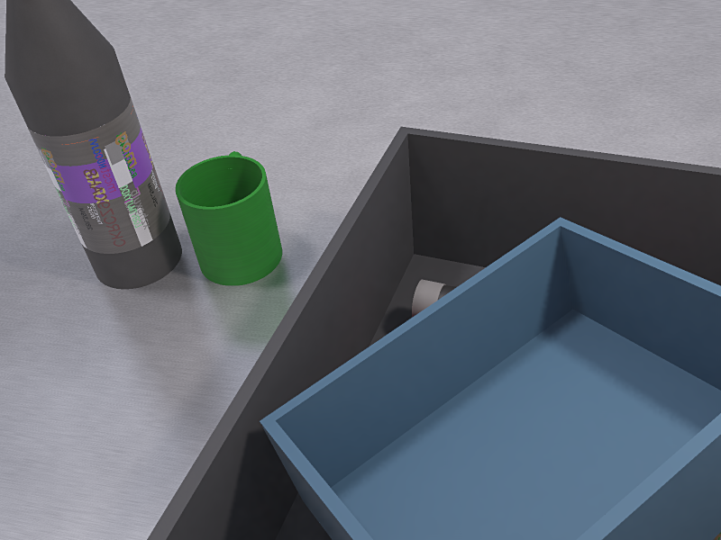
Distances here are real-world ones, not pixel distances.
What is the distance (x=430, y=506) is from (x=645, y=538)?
116 millimetres

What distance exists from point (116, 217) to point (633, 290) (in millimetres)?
377

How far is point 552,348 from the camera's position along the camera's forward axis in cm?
43.0

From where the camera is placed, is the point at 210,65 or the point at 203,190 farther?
the point at 210,65

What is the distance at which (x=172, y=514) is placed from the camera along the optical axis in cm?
31.7

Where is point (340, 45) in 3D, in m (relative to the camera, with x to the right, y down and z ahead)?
(-0.025, -0.280, 0.904)

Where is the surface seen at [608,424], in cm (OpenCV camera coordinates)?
(12.9, 8.0, 37.7)

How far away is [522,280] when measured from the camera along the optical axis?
1.363 ft

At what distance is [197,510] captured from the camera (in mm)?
331

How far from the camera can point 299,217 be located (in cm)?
65.7

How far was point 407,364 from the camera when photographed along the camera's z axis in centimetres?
39.1

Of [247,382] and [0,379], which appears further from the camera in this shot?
[0,379]

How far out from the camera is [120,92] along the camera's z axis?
20.34 inches

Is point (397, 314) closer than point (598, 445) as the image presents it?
No

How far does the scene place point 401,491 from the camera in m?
0.380

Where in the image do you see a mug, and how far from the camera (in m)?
(232,229), 0.558 m

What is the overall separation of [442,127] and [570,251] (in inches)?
13.98

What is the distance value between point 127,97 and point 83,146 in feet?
0.161
